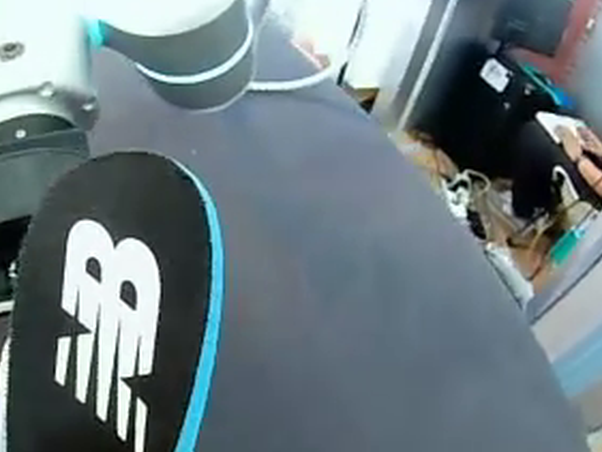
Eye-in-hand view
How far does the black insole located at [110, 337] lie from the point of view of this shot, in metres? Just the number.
0.107
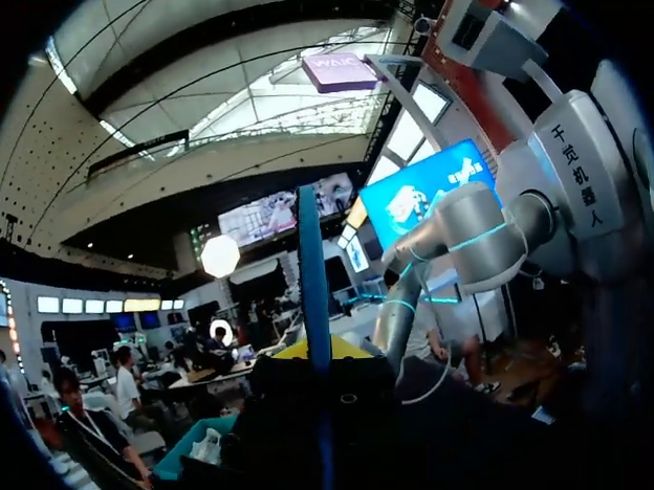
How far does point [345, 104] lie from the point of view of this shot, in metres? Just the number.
4.543
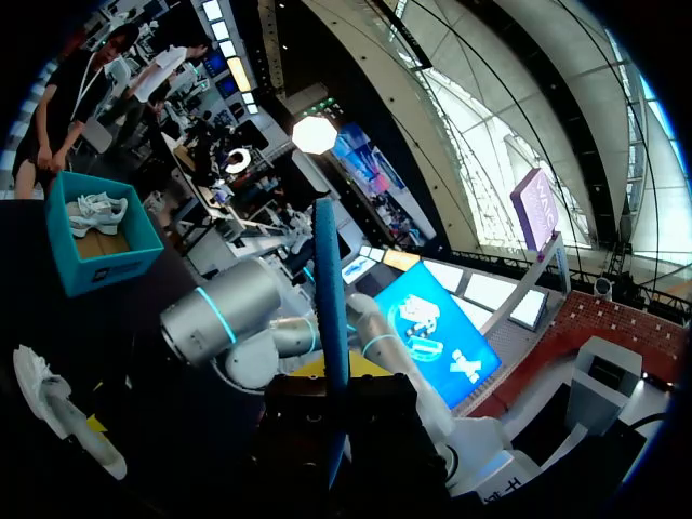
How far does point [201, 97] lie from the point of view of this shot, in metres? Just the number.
3.551
